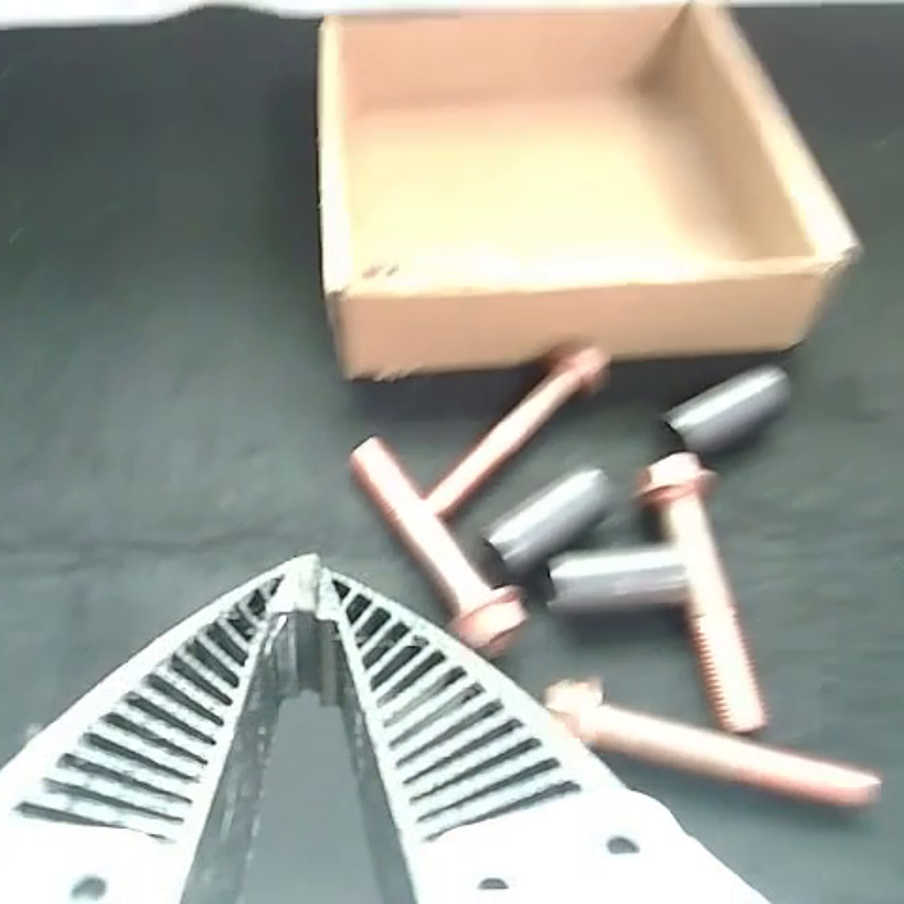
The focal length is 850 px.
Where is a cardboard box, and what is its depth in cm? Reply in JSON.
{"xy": [543, 179], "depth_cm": 32.6}
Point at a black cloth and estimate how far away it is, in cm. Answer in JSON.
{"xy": [80, 415], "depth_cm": 26.8}
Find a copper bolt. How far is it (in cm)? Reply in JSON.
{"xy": [614, 729], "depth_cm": 20.5}
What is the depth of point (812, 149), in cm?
33.5
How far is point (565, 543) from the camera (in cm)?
23.0
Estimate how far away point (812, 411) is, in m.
0.265
